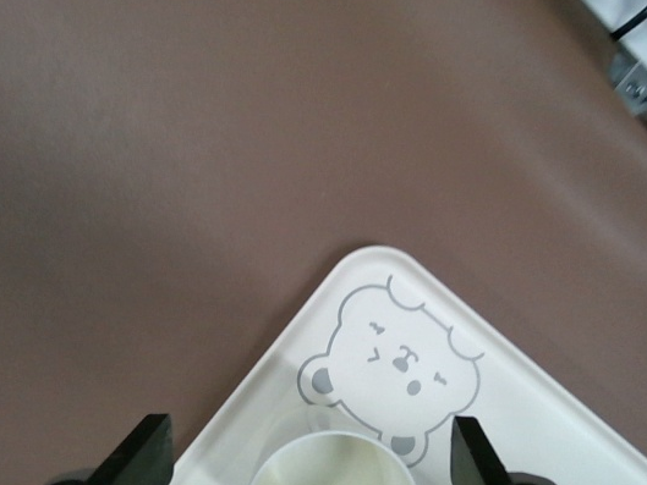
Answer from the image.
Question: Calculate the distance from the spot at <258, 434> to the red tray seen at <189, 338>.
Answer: I can't spot any red tray.

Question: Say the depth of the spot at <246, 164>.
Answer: 28.4 centimeters.

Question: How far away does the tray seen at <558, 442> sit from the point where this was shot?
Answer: 29.0 centimeters.

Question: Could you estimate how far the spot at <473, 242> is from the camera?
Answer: 29.8 centimeters.

